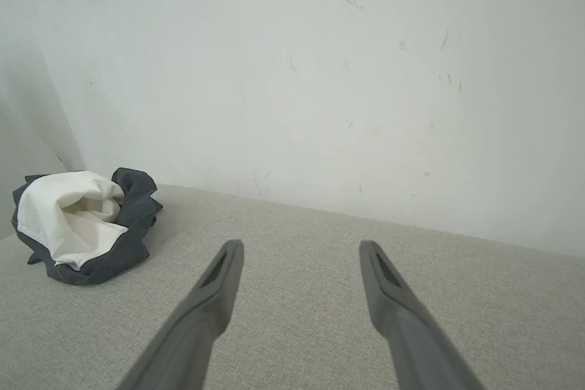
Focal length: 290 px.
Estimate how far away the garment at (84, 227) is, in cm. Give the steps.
Physical size ≈ 17.5 cm
Opposite edges: (17, 233), (153, 222)
Apparent size = √((153 − 17)² + (233 − 222)²) = 136 px
Distance = focal length × physical size / apparent size = 290 × 17.5 / 136 = 37.3 cm
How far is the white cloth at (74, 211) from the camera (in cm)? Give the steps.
Physical size ≈ 11.3 cm
Opposite edges: (44, 245), (104, 178)
Apparent size = √((104 − 44)² + (245 − 178)²) = 90 px
Distance = focal length × physical size / apparent size = 290 × 11.3 / 90 = 36.4 cm
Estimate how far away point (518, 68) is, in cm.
40.7
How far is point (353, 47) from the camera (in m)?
0.487
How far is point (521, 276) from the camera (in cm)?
32.6
